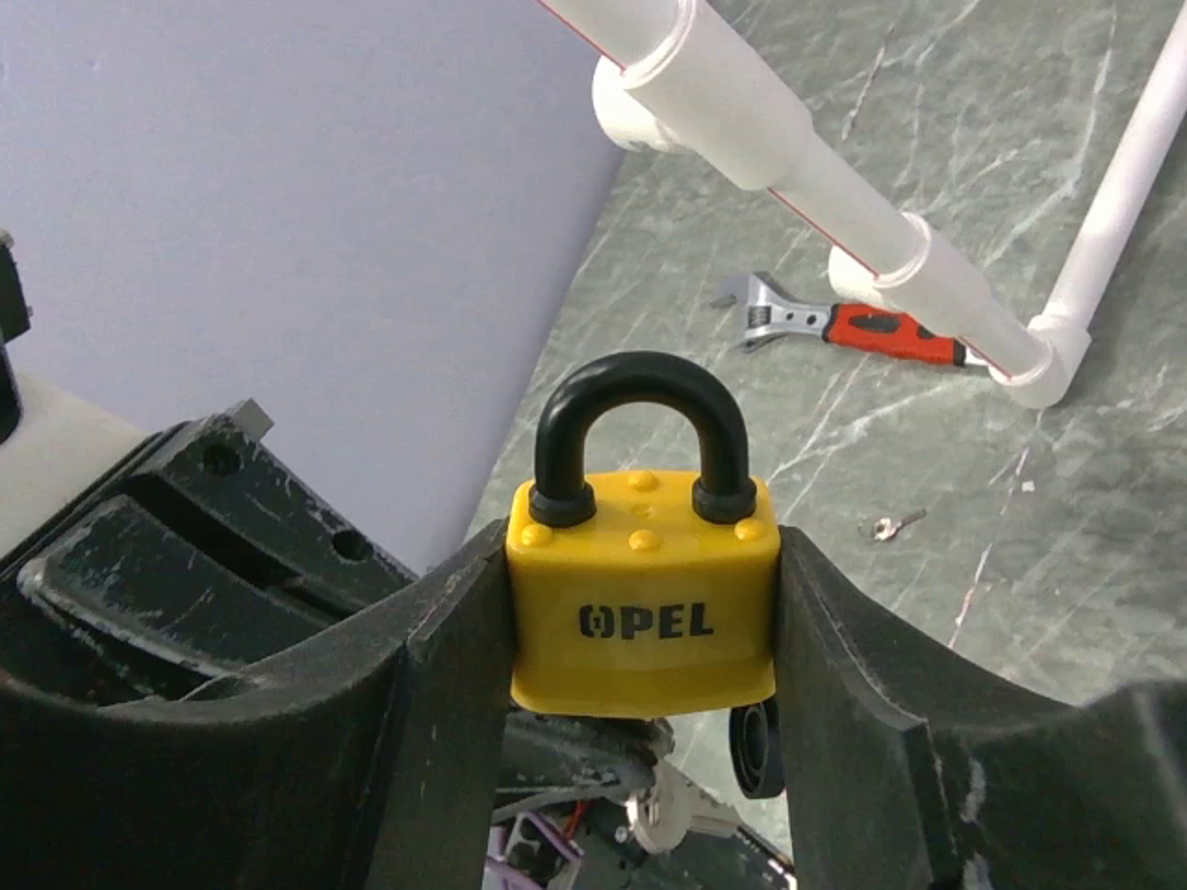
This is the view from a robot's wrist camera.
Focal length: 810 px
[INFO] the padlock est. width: 43 mm
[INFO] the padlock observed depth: 126 mm
